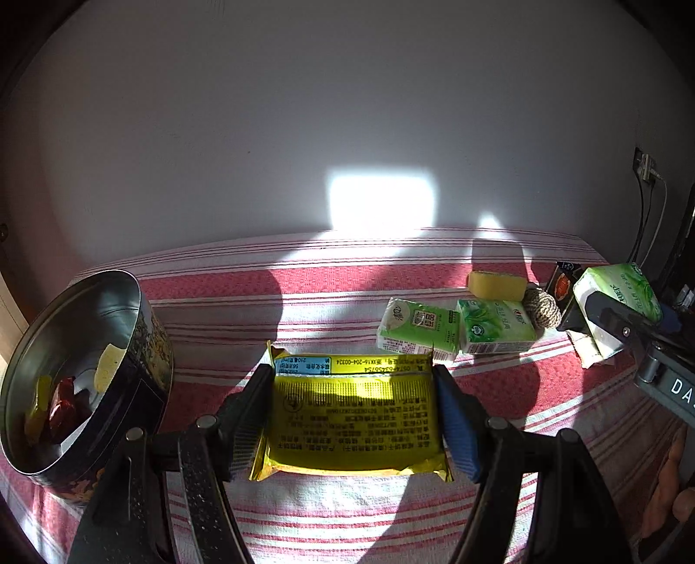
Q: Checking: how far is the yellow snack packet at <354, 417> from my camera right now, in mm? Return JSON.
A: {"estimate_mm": 94}
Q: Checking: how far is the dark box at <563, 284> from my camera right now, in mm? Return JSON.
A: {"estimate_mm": 225}
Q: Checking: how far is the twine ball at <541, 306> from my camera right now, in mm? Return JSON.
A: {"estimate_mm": 223}
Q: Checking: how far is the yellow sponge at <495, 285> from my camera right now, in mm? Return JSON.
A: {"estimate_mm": 234}
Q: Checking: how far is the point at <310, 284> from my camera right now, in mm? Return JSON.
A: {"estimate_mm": 305}
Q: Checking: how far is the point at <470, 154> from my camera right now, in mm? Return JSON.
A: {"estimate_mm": 351}
